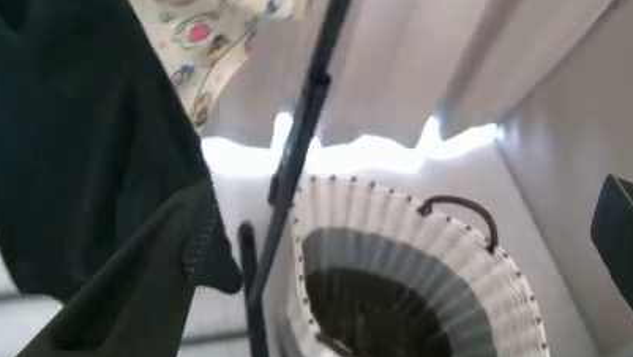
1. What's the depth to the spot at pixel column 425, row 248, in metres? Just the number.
0.943
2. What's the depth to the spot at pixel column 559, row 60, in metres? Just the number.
1.396
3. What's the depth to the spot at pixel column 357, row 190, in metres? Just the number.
0.907
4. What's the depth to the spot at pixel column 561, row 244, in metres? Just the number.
1.420
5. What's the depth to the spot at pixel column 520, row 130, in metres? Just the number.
1.549
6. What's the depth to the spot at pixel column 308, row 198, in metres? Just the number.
0.904
